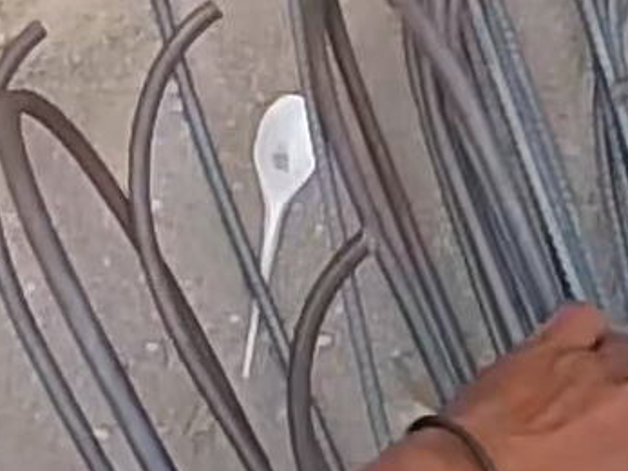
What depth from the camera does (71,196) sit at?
642 millimetres

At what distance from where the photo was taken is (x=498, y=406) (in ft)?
1.39

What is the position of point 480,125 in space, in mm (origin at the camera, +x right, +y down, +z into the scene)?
(85, -56, 620)

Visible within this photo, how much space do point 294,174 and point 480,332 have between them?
0.14 metres

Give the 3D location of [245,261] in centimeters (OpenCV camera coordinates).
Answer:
(-3.7, 1.4, 65.5)

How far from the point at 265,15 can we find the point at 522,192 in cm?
17.6

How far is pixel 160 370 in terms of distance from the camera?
640 millimetres

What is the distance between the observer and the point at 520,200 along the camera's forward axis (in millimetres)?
617

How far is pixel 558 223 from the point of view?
61.3 centimetres

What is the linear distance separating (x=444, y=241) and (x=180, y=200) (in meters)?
0.14

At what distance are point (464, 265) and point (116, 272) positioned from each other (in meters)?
0.18

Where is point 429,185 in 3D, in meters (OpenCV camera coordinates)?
(0.060, -0.026, 0.628)

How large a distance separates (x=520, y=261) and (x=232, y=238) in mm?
154

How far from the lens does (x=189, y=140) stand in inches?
25.88

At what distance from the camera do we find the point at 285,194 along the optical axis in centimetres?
66.6

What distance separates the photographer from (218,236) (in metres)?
0.66

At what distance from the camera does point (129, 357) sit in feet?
2.11

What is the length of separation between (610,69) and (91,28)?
28.0 centimetres
